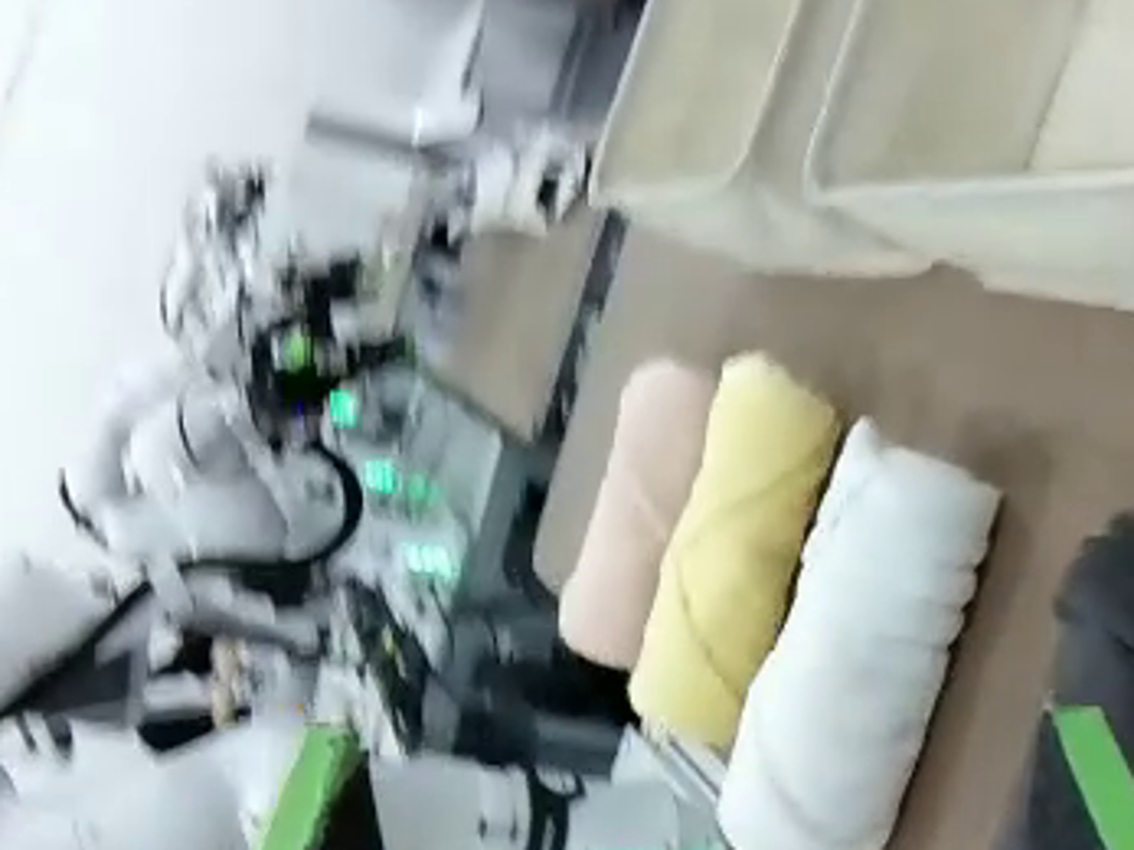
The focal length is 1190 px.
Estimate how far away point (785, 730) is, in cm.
53.6
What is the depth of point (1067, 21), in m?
0.59
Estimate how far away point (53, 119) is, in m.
4.26
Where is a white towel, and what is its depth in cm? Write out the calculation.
Position in the image: (874, 635)
Opposite edges: (783, 632), (940, 688)
Size in the image = √((940 - 783)² + (688 - 632)²) = 167 px
Physical size ≈ 7.8 cm
Distance = focal length · physical size / size in the image = 1190 · 7.8 / 167 = 55.6 cm
